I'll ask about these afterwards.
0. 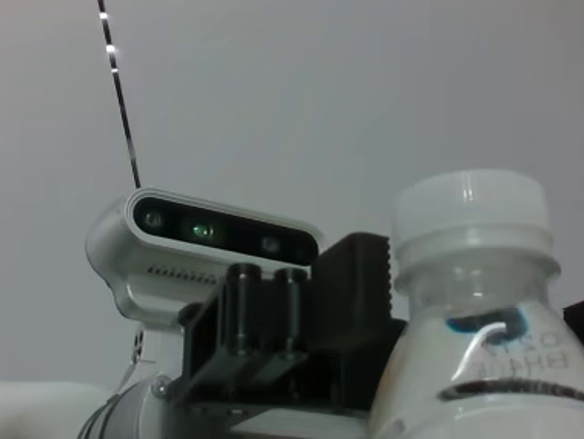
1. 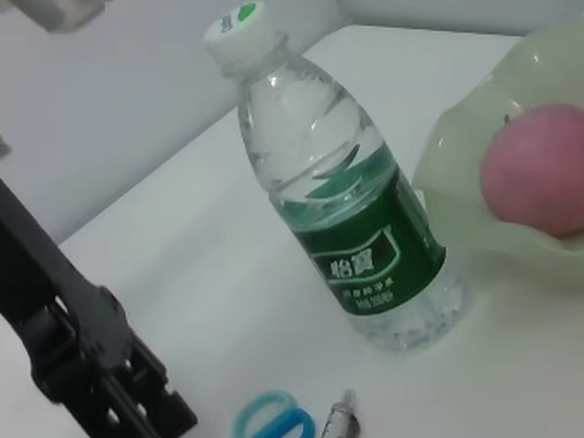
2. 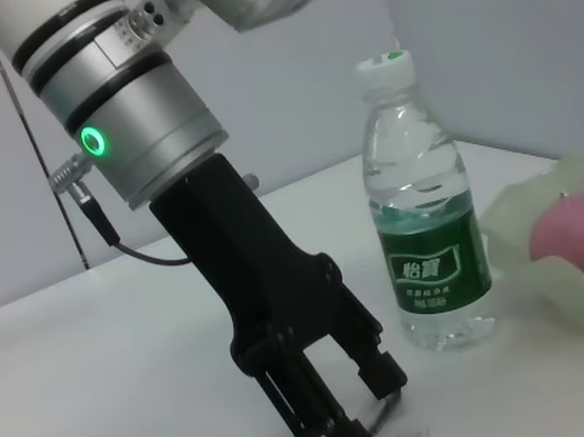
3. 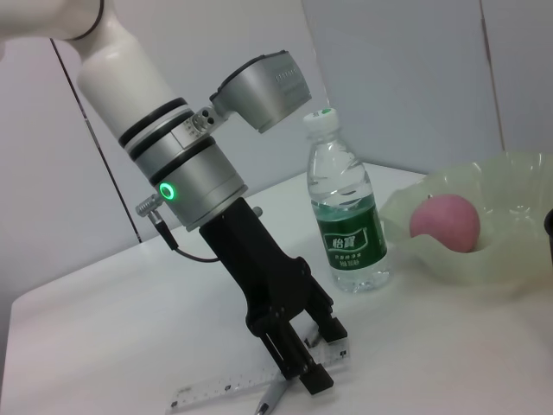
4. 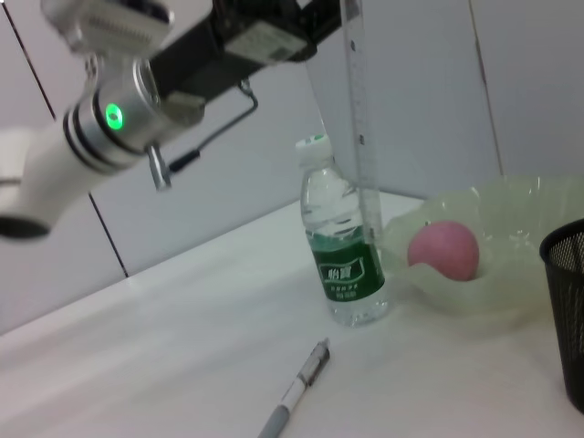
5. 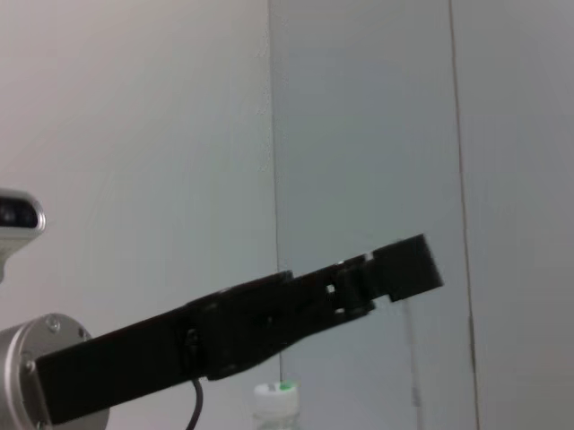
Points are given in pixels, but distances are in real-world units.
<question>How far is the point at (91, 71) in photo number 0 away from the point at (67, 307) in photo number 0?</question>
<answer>around 0.188 m</answer>
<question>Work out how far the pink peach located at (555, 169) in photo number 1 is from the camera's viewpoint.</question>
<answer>around 0.476 m</answer>
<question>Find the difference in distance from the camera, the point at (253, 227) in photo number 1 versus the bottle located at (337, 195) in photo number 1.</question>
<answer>around 0.251 m</answer>
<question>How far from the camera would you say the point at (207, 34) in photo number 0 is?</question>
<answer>around 0.757 m</answer>
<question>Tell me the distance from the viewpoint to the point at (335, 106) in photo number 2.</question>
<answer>around 0.965 m</answer>
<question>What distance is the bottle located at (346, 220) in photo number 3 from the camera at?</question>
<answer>around 0.487 m</answer>
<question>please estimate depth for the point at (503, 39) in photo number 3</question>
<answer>around 0.557 m</answer>
